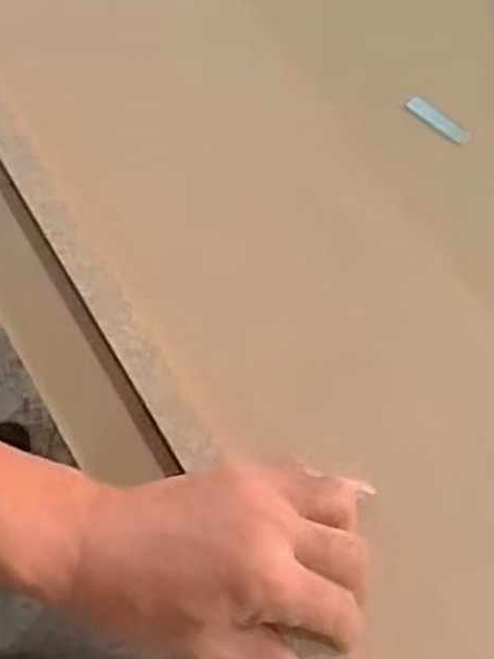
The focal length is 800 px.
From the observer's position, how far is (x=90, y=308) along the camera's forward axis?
1.474 feet

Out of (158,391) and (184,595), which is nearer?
(184,595)

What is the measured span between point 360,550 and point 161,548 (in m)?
0.09

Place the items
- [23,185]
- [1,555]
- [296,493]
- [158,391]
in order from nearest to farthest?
[1,555] → [296,493] → [158,391] → [23,185]

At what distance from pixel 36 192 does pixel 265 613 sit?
0.28m

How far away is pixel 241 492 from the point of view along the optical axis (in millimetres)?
368

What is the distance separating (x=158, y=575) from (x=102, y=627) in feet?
0.11

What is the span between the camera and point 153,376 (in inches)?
17.21

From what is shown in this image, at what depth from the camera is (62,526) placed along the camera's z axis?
0.35 metres

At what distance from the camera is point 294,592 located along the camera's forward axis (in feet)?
1.15

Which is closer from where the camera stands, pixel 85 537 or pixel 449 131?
pixel 85 537

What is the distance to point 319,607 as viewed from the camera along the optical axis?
0.35 metres

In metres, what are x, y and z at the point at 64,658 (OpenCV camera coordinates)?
(-0.277, 0.503, 1.290)

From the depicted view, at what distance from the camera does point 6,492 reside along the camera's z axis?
0.35m

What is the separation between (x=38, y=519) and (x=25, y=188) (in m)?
0.22

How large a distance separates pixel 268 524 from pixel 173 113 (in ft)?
1.03

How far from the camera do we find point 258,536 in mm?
352

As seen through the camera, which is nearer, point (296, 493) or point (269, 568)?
point (269, 568)

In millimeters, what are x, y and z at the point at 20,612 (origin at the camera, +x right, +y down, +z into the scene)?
(-343, 430, 1285)

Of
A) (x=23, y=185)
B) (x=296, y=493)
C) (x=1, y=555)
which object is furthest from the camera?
(x=23, y=185)

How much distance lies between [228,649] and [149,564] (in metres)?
0.06

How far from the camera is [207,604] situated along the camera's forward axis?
345mm

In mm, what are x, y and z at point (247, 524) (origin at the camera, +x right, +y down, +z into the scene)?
(1, 84, 355)
